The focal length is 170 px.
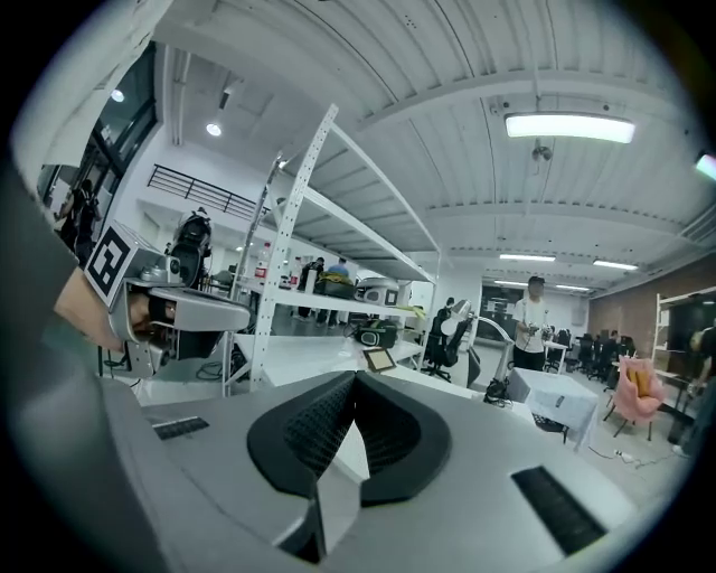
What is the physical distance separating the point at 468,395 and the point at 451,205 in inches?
118.83

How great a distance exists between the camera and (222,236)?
4615 millimetres

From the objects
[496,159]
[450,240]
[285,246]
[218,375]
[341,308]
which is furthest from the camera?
[450,240]

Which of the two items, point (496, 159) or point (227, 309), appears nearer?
point (227, 309)

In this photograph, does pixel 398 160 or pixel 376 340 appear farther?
pixel 398 160

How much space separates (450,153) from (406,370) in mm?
2339

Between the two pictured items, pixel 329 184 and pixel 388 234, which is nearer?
pixel 329 184

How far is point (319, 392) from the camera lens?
0.08m

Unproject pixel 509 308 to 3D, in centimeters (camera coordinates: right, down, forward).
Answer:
(456.0, 69.8, 406.2)

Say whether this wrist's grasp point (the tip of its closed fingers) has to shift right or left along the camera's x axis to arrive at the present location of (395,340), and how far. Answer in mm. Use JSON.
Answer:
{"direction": "right", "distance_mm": 381}

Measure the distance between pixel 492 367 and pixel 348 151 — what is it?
4501mm

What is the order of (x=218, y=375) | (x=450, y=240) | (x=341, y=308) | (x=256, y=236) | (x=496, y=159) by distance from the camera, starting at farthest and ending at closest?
1. (x=256, y=236)
2. (x=450, y=240)
3. (x=496, y=159)
4. (x=218, y=375)
5. (x=341, y=308)

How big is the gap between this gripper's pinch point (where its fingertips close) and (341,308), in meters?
0.71

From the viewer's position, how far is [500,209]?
202.8 centimetres

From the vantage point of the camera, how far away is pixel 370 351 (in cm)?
73.3

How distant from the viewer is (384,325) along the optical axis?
60.20 inches

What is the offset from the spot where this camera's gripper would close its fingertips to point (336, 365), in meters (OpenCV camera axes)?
(-0.078, 0.257, 0.506)

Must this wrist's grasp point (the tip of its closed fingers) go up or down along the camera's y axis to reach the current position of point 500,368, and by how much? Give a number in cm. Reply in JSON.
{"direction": "down", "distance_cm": 21.7}

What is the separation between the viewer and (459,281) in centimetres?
490.2

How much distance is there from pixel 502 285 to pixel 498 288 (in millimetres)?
158

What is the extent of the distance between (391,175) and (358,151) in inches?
69.61

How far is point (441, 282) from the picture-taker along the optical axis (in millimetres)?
5252

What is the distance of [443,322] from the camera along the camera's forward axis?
51.4cm

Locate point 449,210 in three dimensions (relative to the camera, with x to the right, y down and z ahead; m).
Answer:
(1.583, -1.295, 2.595)

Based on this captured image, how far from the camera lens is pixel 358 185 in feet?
3.69

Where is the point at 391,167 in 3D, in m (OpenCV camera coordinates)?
(0.460, -1.661, 2.072)

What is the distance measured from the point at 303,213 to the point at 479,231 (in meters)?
3.73
